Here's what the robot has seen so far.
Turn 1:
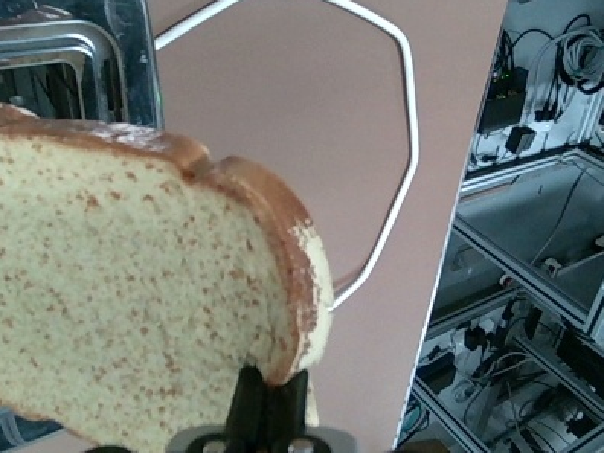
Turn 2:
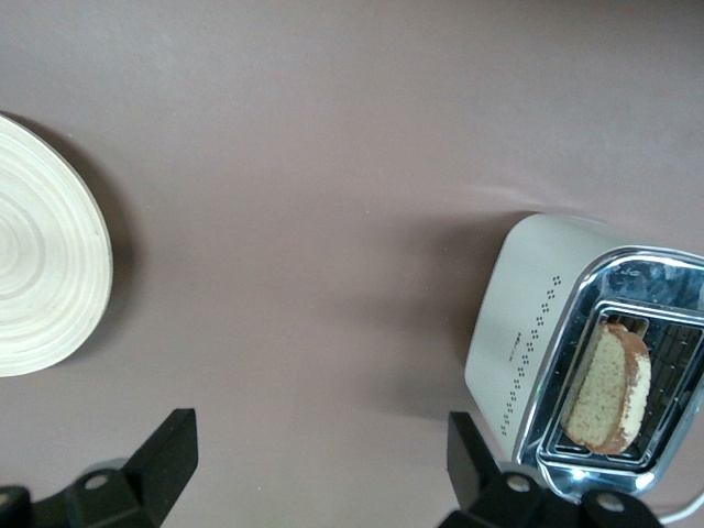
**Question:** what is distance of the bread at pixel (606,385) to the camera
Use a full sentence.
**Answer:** The distance from the camera to the bread at pixel (606,385) is 33.4cm.

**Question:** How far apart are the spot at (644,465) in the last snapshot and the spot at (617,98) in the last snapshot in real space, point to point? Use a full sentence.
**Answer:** Taking depth into account, the spot at (644,465) in the last snapshot and the spot at (617,98) in the last snapshot are 38.3cm apart.

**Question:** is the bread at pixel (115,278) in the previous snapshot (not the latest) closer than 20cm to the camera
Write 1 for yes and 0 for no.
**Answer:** 1

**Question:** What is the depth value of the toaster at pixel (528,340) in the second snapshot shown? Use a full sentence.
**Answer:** The camera sees the toaster at pixel (528,340) in the second snapshot shown at a depth of 39.5cm.

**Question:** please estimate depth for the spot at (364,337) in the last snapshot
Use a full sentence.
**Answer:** Looking through the camera, the spot at (364,337) in the last snapshot is about 53.7cm away.

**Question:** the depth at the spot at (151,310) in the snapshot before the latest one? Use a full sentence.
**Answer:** Measured from the camera, the spot at (151,310) in the snapshot before the latest one is 16.3cm away.

